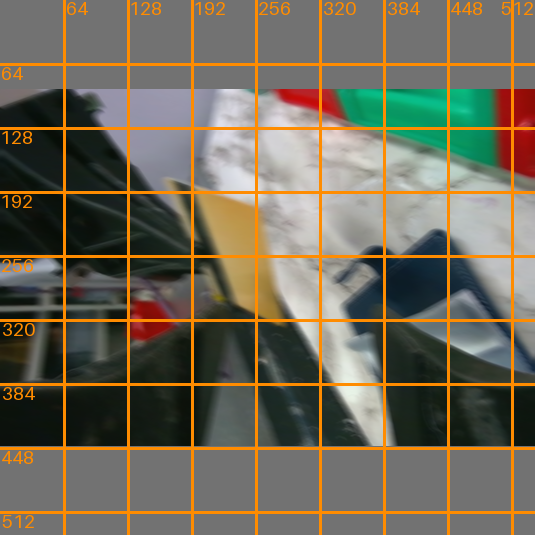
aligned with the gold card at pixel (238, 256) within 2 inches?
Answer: Yes.
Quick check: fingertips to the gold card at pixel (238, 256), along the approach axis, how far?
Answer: 1 inch.
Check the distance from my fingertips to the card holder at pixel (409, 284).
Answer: 4 inches.
